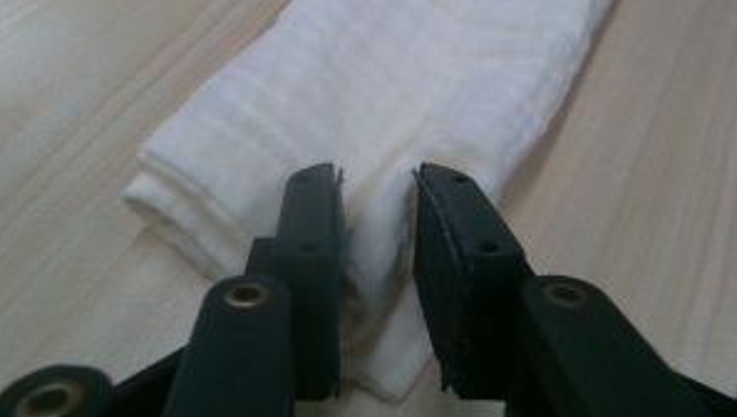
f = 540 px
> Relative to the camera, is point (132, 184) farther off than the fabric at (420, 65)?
nope
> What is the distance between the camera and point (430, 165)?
98 mm
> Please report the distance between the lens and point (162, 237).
113 mm
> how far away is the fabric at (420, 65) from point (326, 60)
25 mm
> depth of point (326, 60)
118 mm
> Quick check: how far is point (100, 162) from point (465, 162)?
82 mm
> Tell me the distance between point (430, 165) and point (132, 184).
57 mm
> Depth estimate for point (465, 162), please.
107 mm
